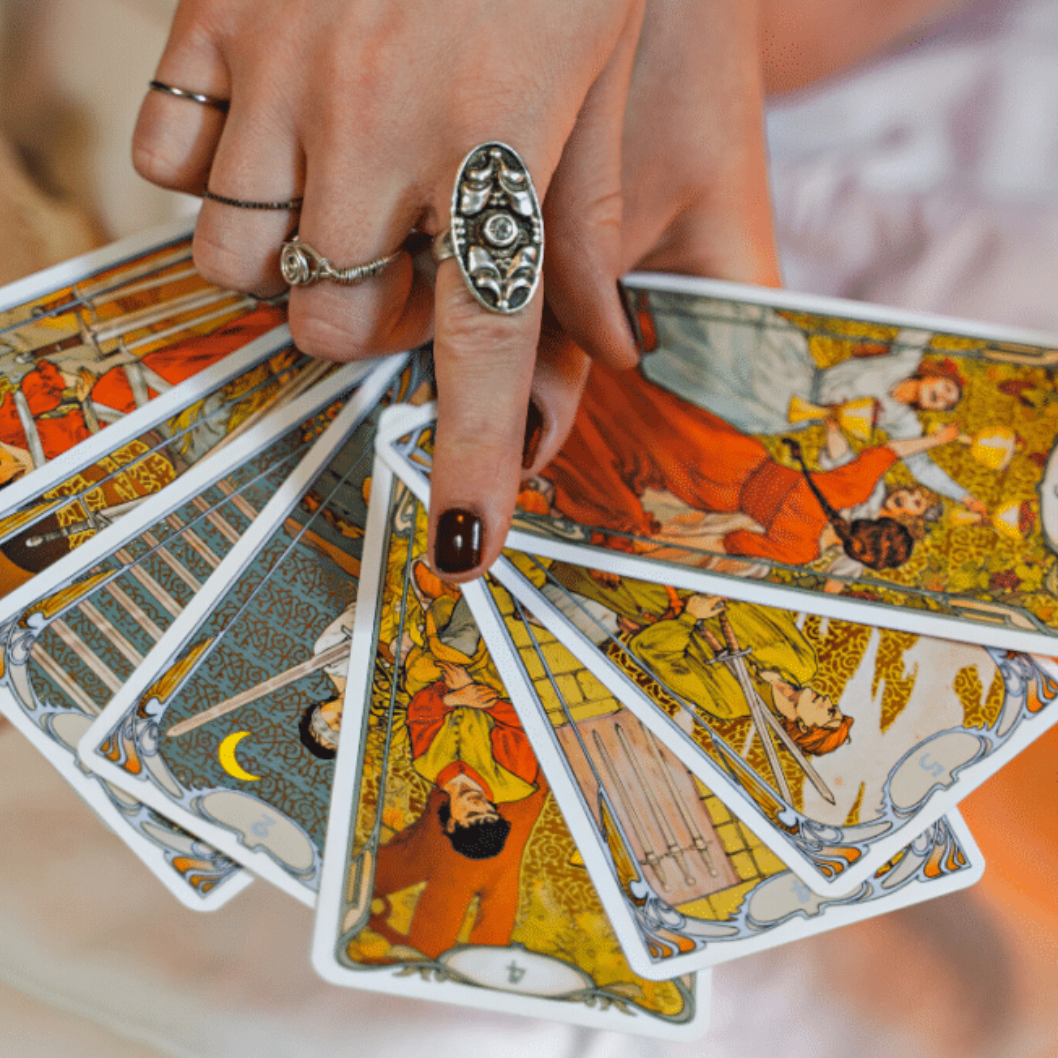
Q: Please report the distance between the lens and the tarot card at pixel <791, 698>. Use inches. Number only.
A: 9.5
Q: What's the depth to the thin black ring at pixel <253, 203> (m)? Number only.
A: 0.238
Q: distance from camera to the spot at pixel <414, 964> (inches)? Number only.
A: 9.1
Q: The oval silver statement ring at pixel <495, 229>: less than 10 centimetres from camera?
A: No.
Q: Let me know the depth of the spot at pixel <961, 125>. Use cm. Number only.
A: 34.3
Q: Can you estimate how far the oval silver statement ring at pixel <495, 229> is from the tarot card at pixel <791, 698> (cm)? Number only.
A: 9.3
